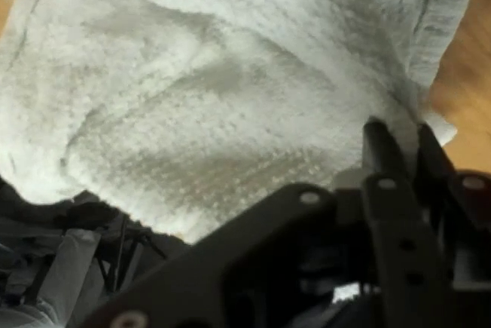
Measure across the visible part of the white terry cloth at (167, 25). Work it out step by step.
Actual size ≈ 16.8 cm
Endpoints: (6, 25), (456, 25)
Size in pixels = 456 - 6 = 450 px
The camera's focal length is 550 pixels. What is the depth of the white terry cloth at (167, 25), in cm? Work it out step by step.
Depth = focal length × actual size / size in pixels = 550 × 16.8 / 450 = 20.5 cm
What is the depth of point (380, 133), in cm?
15.8
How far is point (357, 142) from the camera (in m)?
0.182
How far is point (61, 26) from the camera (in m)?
0.205
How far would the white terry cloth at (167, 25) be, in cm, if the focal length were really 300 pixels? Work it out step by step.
Depth = focal length × actual size / size in pixels = 300 × 16.8 / 450 = 11.2 cm
